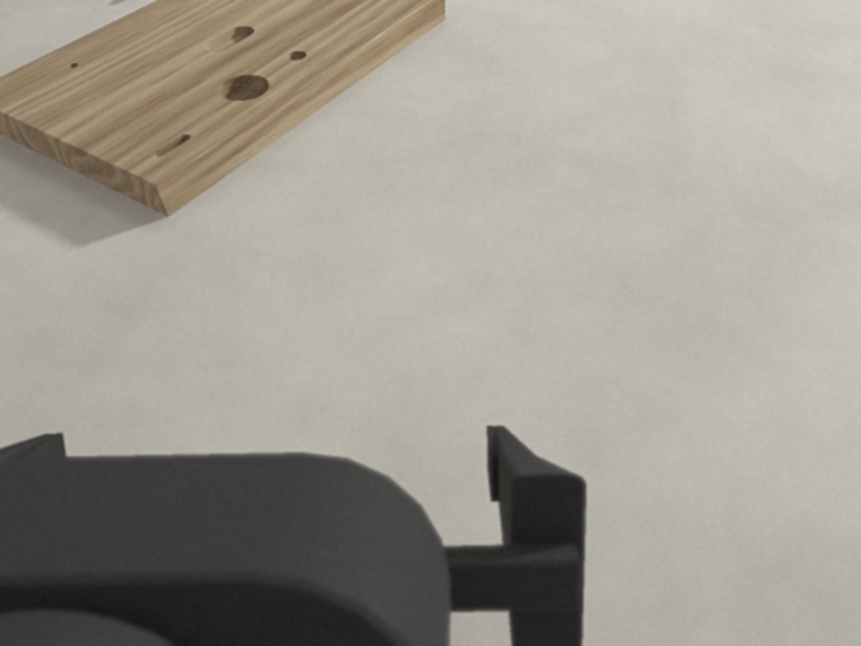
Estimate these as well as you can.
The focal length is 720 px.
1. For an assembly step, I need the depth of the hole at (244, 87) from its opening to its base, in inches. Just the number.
0.4
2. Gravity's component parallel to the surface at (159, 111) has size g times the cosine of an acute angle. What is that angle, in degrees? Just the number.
90
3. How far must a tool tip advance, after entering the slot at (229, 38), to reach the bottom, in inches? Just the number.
0.2
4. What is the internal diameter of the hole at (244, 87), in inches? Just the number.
0.9
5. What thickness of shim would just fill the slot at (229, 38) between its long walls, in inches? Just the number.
0.5
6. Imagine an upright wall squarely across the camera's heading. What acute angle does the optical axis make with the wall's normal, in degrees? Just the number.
48
